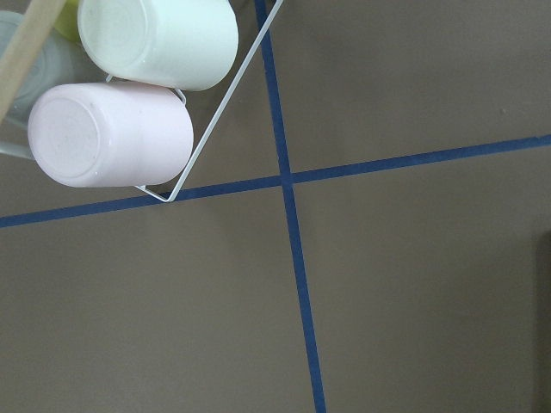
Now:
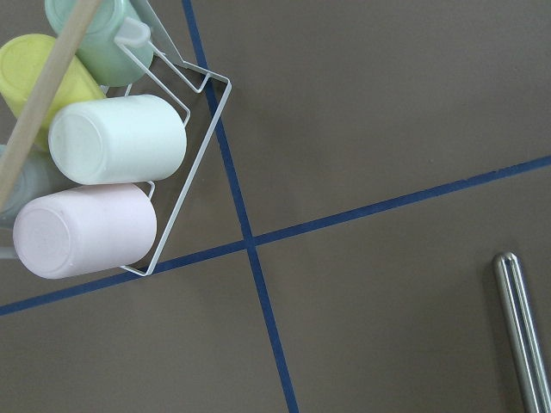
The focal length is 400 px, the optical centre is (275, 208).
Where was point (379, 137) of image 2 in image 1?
[449, 76]
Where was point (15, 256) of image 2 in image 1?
[27, 155]
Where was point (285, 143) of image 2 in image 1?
[340, 69]
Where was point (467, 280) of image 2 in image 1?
[521, 248]
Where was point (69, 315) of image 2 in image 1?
[77, 235]
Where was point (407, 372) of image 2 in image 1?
[440, 336]
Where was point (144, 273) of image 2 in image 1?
[165, 198]
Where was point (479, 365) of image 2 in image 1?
[518, 338]
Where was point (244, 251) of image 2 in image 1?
[280, 188]
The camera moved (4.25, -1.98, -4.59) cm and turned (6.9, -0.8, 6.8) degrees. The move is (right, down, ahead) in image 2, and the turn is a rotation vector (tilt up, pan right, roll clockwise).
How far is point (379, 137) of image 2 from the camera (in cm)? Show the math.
In image 1: (449, 76)
Lens distortion: small
Corrected for the turn = (449, 76) rotated by (-6.9, 0.8, -6.8) degrees = (436, 108)
Shift in x = 436 - 379 = 57 px
Pixels from centre = 436 - 275 = 161 px
Depth = (focal length * move right - pixels from centre * move ahead) / shift = (400 * 4.25 - 161 * (-4.59)) / 57 = (1700 - (-738.99)) / 57 = 2438.99 / 57 = 42.8 cm
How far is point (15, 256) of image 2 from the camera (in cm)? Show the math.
In image 1: (27, 155)
Lens distortion: small
Corrected for the turn = (27, 155) rotated by (-6.9, 0.8, -6.8) degrees = (34, 233)
Shift in y = 233 - 256 = -23 px
Pixels from centre = 233 - 208 = 25 px
Depth = (focal length * move down - pixels from centre * move ahead) / shift = (400 * (-1.98) - 25 * (-4.59)) / (-23) = (-792 - (-114.75)) / (-23) = -677.25 / (-23) = 29.4 cm
